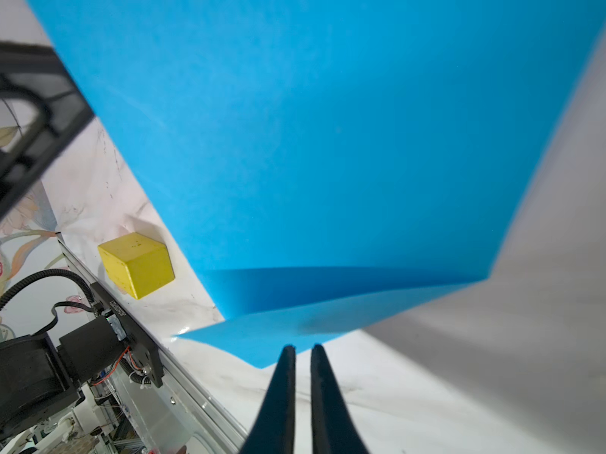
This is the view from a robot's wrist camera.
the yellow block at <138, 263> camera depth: 18 cm.
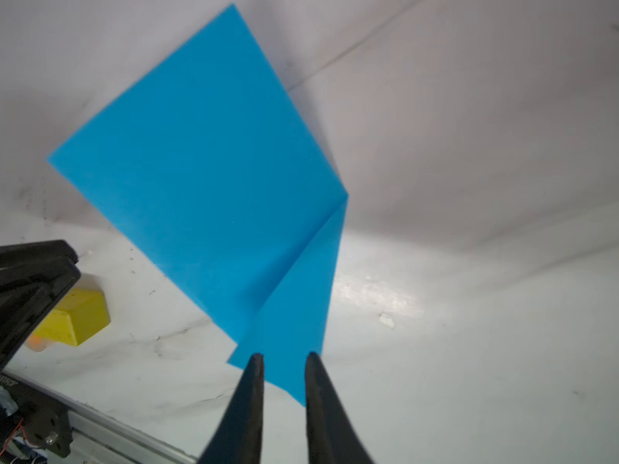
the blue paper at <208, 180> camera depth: 12 cm.
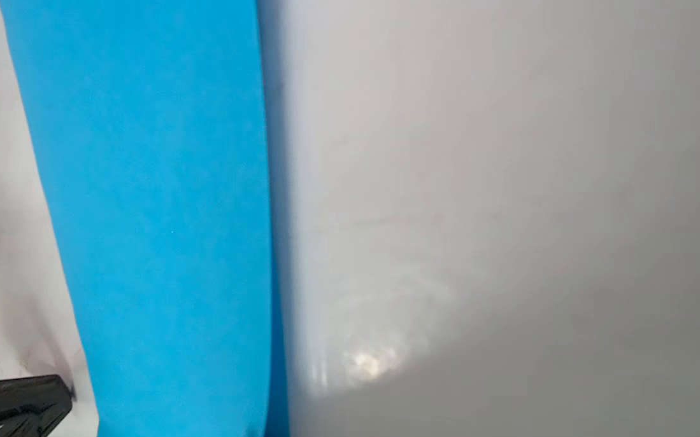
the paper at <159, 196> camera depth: 9 cm.
